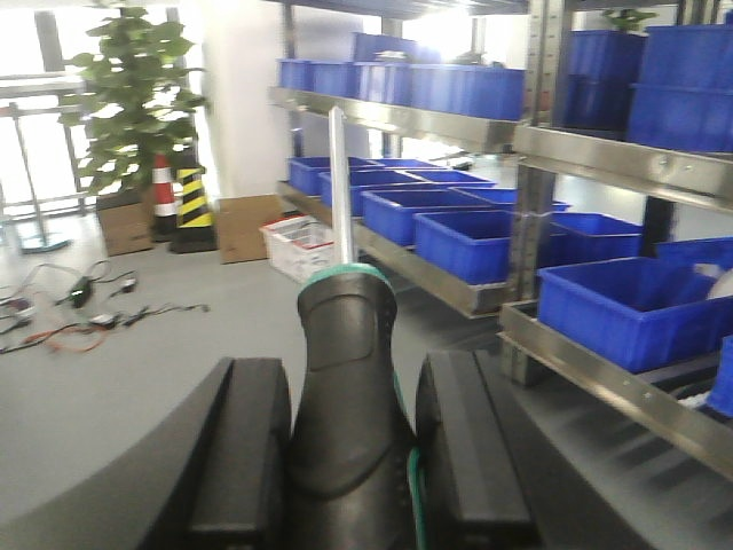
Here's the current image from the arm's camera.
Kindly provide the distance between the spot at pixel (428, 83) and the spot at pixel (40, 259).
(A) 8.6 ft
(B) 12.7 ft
A
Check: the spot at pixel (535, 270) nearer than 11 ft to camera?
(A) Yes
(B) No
A
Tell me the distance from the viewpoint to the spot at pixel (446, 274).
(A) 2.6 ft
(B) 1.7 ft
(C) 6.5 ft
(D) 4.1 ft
C
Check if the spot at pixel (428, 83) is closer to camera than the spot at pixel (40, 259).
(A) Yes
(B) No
A
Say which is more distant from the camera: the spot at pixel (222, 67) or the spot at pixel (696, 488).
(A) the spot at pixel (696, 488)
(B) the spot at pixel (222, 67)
B
